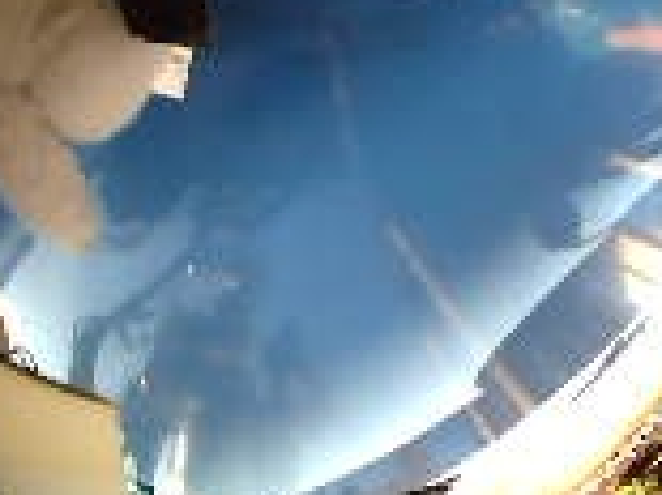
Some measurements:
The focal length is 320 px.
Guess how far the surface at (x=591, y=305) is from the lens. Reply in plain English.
23.4 cm or so.
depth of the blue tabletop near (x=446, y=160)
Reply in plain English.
The blue tabletop near (x=446, y=160) sits about 15.7 cm away.
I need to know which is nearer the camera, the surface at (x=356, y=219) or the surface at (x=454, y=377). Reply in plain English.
It's the surface at (x=356, y=219).
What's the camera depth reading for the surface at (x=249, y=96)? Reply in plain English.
Looks like 13.6 cm.
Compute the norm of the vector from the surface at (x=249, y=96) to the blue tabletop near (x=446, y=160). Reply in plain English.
I'd say 10.1 cm.
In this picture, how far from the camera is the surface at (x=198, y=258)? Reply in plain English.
About 16.7 cm.
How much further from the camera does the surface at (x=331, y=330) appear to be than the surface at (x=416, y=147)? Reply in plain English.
I'd say 4.1 cm.
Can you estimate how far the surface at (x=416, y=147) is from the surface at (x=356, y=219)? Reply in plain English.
~4.7 cm
